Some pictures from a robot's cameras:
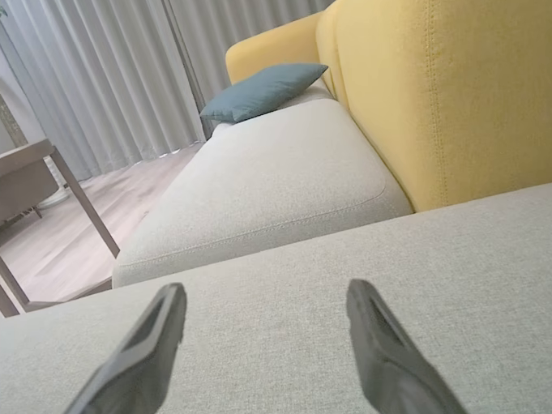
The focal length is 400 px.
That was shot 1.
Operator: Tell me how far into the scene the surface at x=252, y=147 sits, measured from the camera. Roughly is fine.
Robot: 113 cm
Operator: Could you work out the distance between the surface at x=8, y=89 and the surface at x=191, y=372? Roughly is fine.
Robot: 424 cm
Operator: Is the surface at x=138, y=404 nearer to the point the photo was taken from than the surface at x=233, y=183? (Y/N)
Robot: Y
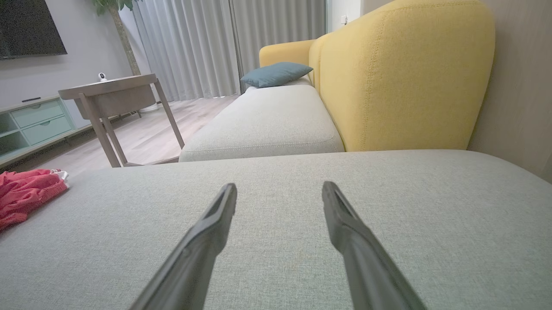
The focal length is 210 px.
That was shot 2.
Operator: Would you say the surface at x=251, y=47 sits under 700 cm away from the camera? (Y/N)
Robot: Y
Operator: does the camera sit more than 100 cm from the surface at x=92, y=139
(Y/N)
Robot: Y
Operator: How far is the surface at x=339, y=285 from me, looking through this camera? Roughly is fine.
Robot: 21 cm
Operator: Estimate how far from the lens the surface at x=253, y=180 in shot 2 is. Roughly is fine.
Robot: 40 cm
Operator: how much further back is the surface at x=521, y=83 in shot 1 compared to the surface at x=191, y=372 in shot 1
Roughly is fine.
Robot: 21 cm
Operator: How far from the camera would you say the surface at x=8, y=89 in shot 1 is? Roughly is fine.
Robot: 364 cm
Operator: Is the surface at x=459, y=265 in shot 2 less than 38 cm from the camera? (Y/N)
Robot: Y
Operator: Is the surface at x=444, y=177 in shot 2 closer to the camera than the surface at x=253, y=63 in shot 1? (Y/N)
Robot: Y
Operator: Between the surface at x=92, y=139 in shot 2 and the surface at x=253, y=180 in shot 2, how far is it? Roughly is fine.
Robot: 271 cm
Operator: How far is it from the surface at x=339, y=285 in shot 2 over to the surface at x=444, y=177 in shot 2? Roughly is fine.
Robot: 28 cm
